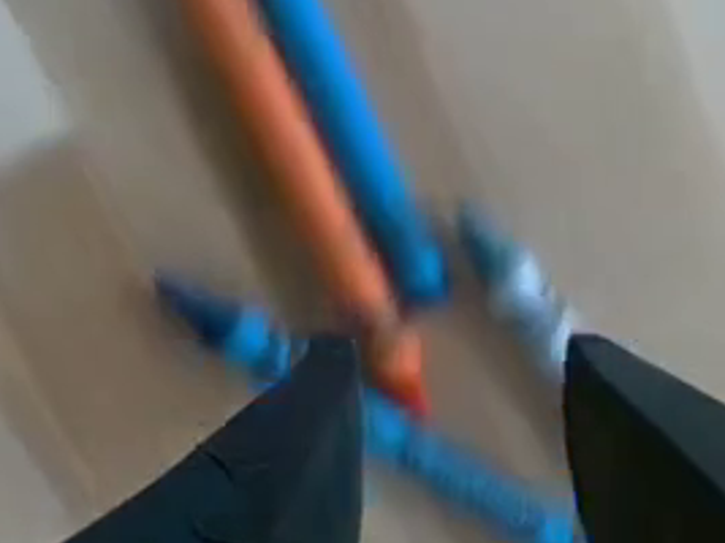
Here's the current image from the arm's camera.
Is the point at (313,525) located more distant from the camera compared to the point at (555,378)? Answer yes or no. no
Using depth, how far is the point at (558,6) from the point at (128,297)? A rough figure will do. Best guess: 3 inches.
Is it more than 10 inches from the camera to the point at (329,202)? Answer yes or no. no
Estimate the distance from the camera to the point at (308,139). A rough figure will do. The camera is 5 inches from the point at (308,139).
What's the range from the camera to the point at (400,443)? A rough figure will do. The depth is 6 inches.
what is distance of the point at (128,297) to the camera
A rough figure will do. Roughly 5 inches.
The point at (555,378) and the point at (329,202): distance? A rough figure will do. roughly 2 inches
